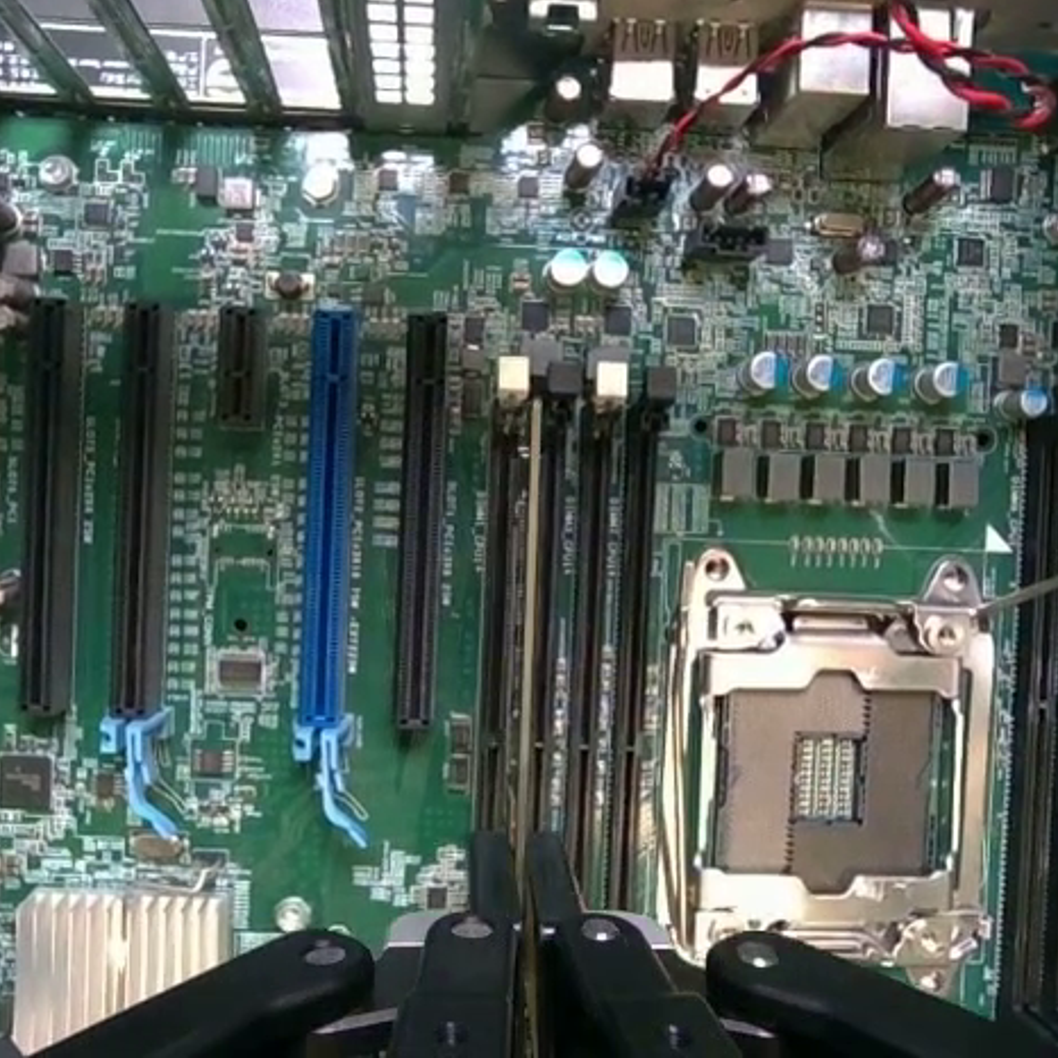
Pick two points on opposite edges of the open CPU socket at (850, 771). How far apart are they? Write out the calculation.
Physical size ≈ 7.9 cm
Endpoints: (663, 764), (992, 777)
Size in the image = √((992 - 663)² + (777 - 764)²) = 329 px
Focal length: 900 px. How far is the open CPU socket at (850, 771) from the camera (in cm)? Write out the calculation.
Depth = focal length × physical size / size in the image = 900 × 7.9 / 329 = 21.6 cm
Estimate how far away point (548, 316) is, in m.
0.20
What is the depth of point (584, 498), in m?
0.20
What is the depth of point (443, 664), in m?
0.20
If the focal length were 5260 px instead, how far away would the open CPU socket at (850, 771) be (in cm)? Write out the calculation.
Depth = focal length × physical size / size in the image = 5260 × 7.9 / 329 = 126.3 cm
